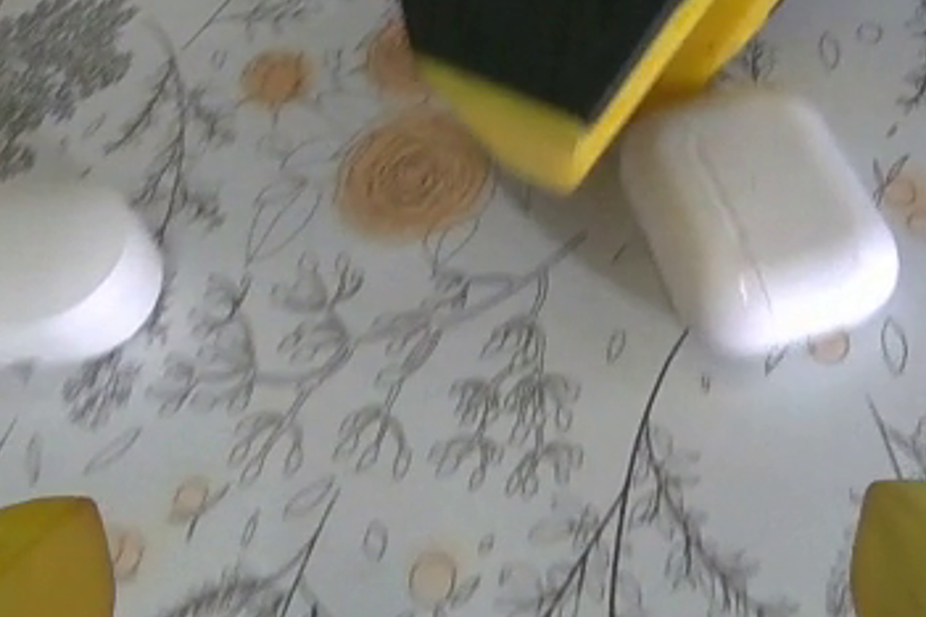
- need width of the white charging case seen at 771,243
Reply in plain English.
- The physical width of the white charging case seen at 771,243 comes out to 43 millimetres.
- distance camera the white charging case seen at 771,243
Reply in plain English.
- The white charging case seen at 771,243 is at a depth of 194 millimetres.
